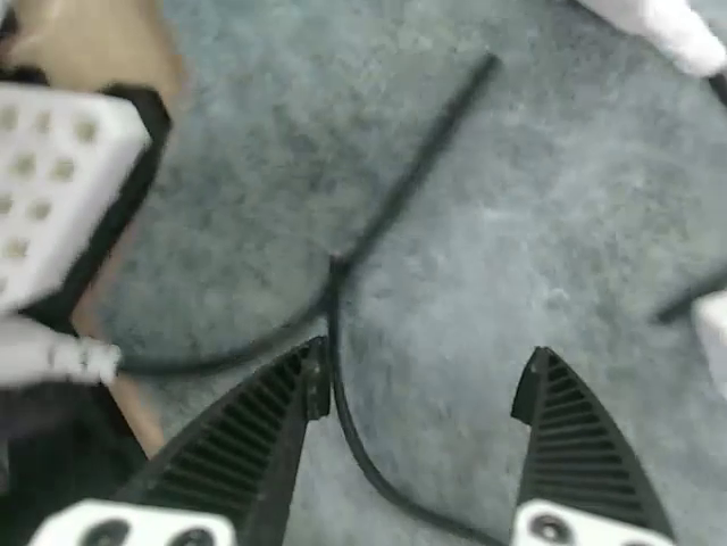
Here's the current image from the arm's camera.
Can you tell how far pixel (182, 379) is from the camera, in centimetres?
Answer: Roughly 15.7 cm.
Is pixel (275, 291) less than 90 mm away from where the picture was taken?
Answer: no
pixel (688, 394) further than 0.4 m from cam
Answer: no
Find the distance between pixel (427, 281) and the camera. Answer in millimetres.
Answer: 149 mm or so.
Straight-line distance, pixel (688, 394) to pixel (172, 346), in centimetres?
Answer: Approximately 15.4 cm.
